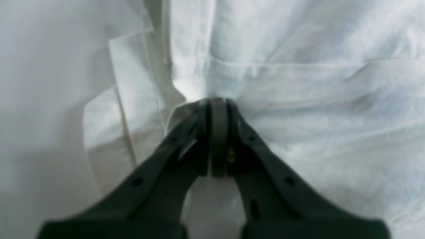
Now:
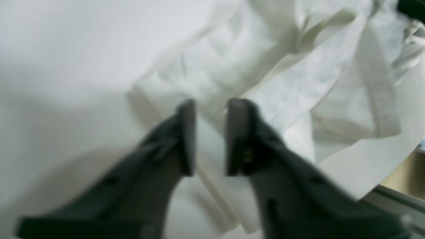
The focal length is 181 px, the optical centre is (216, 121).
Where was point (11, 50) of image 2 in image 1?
out of view
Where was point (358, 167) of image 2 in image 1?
out of view
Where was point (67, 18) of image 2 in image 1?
out of view
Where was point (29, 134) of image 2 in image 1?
out of view
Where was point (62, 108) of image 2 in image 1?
out of view
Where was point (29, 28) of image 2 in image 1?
out of view
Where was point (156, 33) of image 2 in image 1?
out of view
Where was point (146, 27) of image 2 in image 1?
out of view
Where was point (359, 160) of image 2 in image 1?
out of view
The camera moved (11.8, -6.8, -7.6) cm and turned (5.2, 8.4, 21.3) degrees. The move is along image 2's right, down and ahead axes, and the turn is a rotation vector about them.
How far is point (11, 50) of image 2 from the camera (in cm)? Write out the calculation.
Same point in image 1: out of view, so can't triangulate
Estimated depth ~ 16.1 cm
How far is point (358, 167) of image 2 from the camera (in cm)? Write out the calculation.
Same point in image 1: out of view, so can't triangulate
Estimated depth ~ 22.3 cm
